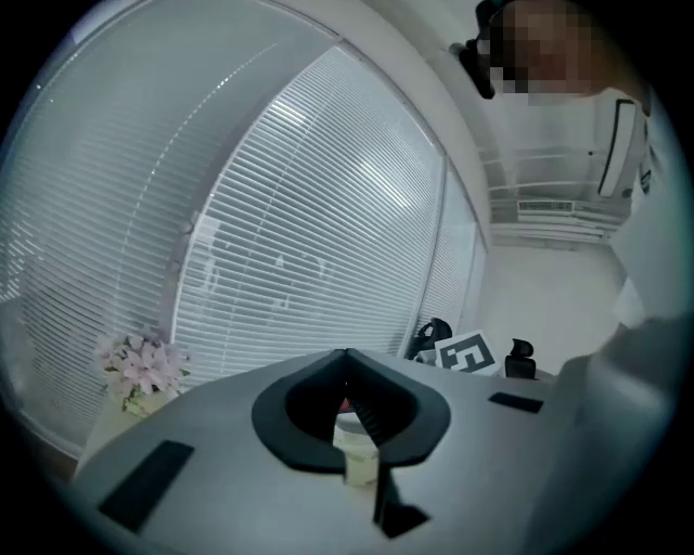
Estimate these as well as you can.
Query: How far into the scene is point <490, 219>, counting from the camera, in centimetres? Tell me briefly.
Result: The depth is 228.0 cm.
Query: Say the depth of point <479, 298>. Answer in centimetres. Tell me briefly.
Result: I'd say 228.8 cm.
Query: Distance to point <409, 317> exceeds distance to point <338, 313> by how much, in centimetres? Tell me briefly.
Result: Point <409, 317> is 30.1 cm farther back.
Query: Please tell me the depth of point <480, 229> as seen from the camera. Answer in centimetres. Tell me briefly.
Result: Roughly 178.2 cm.
